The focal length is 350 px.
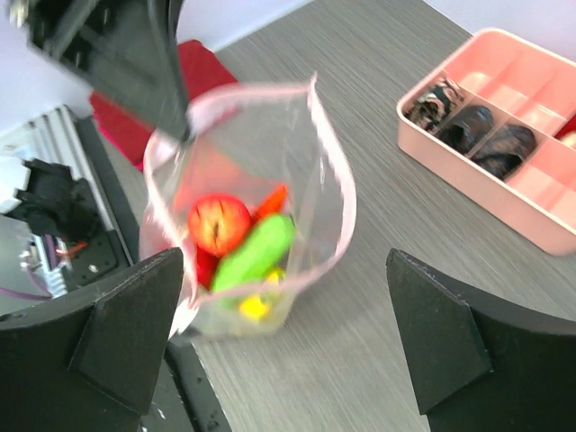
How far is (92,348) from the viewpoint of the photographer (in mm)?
82

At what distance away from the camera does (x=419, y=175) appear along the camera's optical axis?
54.8 centimetres

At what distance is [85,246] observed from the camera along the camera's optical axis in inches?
22.17

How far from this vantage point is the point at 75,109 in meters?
0.74

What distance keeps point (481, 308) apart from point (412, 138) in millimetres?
471

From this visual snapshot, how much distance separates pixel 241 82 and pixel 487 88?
1.422ft

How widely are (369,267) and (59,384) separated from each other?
0.46 m

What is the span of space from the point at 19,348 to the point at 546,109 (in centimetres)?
70.1

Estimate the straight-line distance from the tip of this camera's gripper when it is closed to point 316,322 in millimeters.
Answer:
352

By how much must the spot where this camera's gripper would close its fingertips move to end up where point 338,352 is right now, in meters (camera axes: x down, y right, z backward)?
(0.159, 0.067, -0.307)

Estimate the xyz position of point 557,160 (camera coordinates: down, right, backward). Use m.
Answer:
(-0.077, 0.375, -0.487)

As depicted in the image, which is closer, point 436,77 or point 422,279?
point 422,279

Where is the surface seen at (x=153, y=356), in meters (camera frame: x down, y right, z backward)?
(0.048, -0.046, -0.119)

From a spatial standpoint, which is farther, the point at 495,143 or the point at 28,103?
the point at 28,103

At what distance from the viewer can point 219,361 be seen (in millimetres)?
471

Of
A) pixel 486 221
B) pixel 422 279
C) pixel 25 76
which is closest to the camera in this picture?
pixel 422 279

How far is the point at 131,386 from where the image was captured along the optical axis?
0.10 m

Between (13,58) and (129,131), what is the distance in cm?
24.0

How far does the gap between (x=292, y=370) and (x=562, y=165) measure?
1.523ft

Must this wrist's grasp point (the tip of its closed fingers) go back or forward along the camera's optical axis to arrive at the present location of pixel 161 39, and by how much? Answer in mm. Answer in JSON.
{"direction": "forward", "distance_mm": 55}

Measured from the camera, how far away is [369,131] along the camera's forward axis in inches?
23.46

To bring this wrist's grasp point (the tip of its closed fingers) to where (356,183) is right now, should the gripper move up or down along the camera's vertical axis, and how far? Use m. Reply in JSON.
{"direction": "up", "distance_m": 0.069}

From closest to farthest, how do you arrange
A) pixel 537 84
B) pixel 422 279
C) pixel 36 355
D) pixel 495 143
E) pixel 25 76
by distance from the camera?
pixel 36 355, pixel 422 279, pixel 495 143, pixel 537 84, pixel 25 76

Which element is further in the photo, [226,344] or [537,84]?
[537,84]

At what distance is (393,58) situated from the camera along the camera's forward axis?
0.66m

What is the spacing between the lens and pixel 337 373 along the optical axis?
0.45 metres

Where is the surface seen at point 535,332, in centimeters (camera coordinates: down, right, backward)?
(2.0, 4.3, -6.1)
